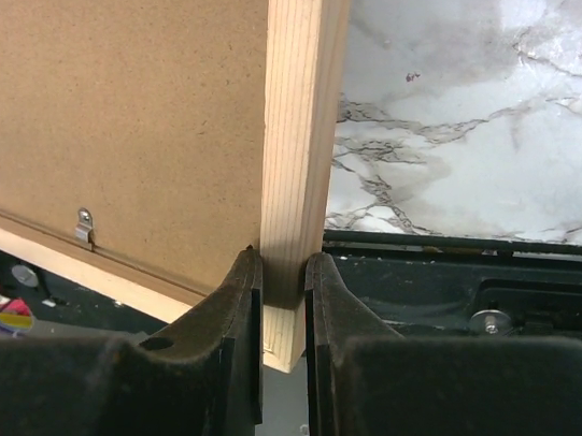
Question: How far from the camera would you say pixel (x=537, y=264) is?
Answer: 269 mm or so.

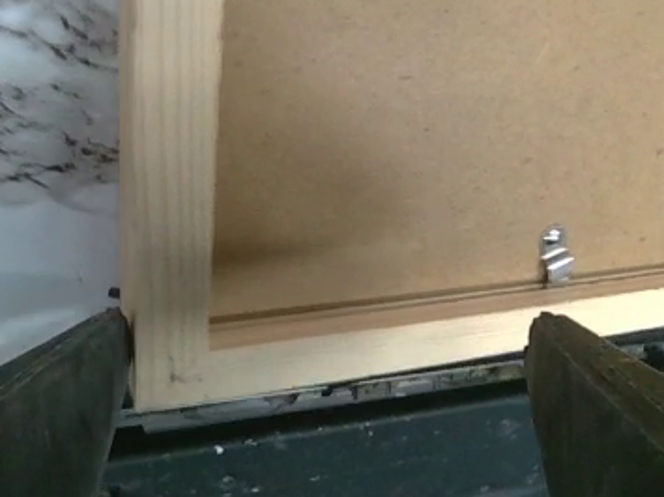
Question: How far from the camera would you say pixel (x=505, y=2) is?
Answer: 164 mm or so.

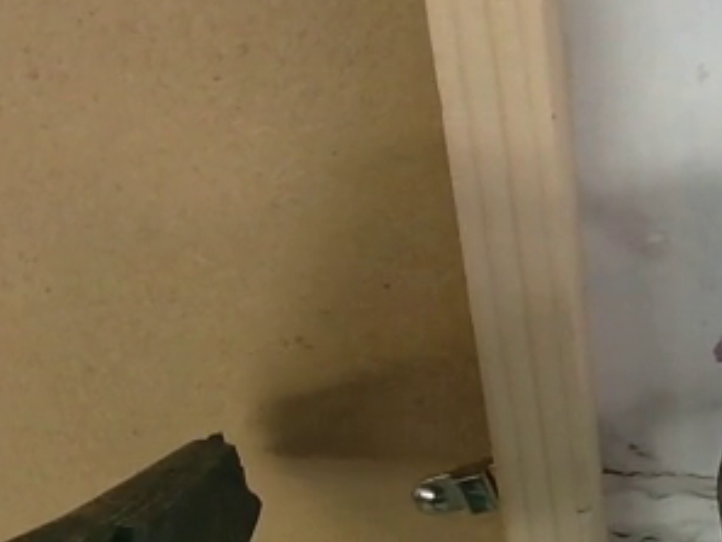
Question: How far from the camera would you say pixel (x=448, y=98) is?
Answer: 128 mm or so.

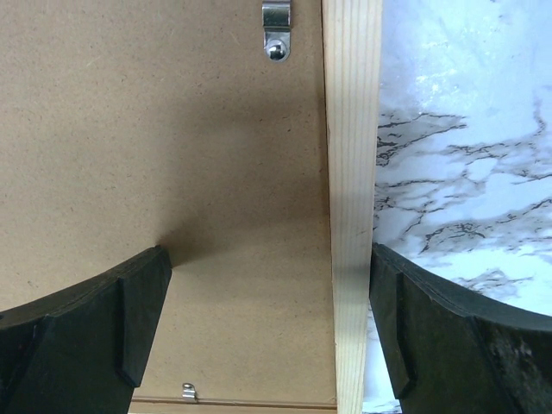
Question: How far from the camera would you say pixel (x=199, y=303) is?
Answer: 171 mm or so.

